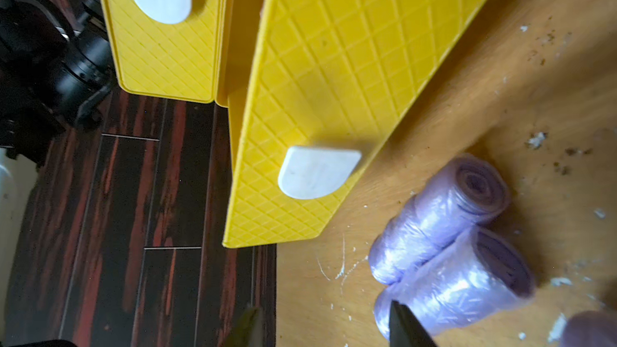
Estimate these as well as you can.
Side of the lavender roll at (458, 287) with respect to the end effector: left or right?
right

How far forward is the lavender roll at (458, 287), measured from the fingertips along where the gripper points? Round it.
0.03 meters

